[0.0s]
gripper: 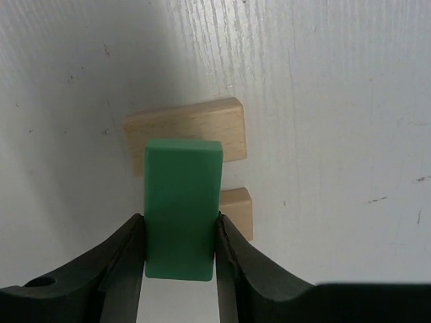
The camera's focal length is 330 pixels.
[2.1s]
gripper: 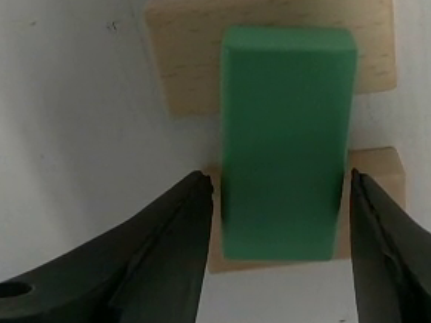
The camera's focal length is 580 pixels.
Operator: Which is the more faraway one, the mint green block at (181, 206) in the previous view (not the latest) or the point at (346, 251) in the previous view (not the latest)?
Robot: the point at (346, 251) in the previous view (not the latest)
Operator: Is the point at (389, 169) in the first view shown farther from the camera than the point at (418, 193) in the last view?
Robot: yes
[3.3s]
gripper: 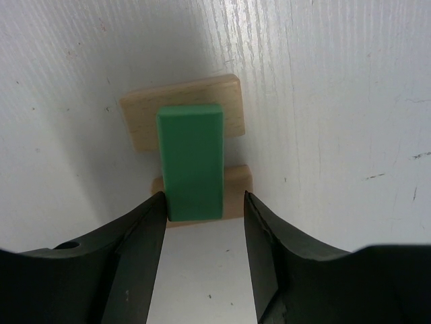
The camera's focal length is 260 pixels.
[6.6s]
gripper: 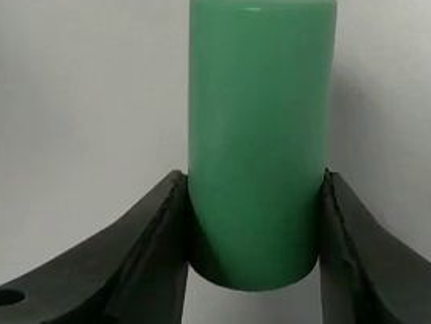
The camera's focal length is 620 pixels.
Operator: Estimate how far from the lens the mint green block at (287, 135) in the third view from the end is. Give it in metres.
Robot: 0.137 metres
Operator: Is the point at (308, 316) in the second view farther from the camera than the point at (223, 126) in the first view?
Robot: yes
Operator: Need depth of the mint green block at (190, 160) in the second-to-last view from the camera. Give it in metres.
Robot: 0.127 metres
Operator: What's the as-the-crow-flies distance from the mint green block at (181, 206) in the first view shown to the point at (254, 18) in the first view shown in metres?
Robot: 0.095 metres
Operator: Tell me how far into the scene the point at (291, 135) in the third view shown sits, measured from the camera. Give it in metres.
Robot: 0.156 metres
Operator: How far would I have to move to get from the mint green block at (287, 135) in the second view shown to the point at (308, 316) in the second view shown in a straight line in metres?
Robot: 0.092 metres
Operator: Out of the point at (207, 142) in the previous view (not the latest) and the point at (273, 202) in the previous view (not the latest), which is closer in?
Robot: the point at (207, 142) in the previous view (not the latest)
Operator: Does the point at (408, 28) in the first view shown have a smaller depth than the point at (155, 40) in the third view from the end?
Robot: no
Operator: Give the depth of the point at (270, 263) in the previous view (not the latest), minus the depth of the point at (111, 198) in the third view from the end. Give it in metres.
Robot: -0.109 metres
